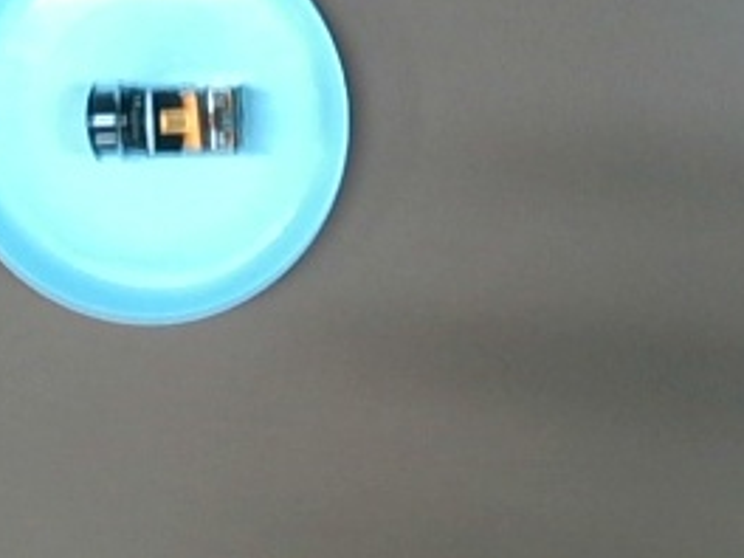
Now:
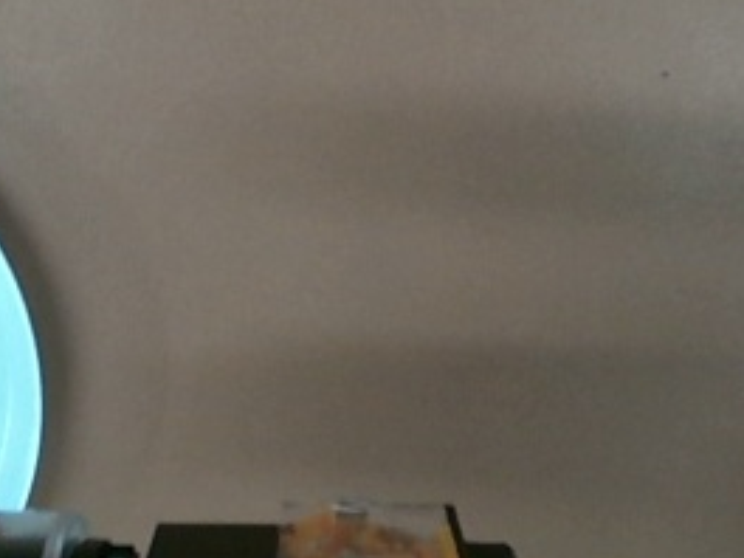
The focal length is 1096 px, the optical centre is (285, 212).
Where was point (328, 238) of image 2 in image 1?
[528, 32]
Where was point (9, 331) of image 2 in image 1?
[329, 78]
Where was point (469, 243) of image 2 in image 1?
[620, 37]
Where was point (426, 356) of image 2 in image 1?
[590, 112]
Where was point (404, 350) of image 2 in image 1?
[575, 108]
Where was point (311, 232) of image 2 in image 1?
[517, 28]
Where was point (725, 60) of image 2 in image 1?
out of view
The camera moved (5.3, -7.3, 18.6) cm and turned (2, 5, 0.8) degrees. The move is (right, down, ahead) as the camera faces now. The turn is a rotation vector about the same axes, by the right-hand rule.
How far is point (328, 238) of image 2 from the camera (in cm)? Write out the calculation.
In image 1: (528, 32)
Lens distortion: small
With the camera's turn undone = (528, 32) rotated by (-2, -5, -0.8) degrees = (426, 71)
Disparity in y = 71 - 238 = -167 px
Pixels from centre = 71 - 212 = -141 px
Depth = (focal length * move down - pixels from centre * move ahead) / disparity = (1096 * (-7.3) - (-141) * 18.6) / (-167) = (-8000.8 - (-2622.6)) / (-167) = -5378.2 / (-167) = 32.2 cm
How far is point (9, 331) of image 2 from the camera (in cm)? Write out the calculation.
In image 1: (329, 78)
Lens distortion: small
With the camera's turn undone = (329, 78) rotated by (-2, -5, -0.8) degrees = (232, 117)
Disparity in x = 232 - 9 = 223 px
Pixels from centre = 232 - 285 = -53 px
Depth = (focal length * move right - pixels from centre * move ahead) / disparity = (1096 * 5.3 - (-53) * 18.6) / 223 = (5808.8 - (-985.8)) / 223 = 6794.6 / 223 = 30.5 cm
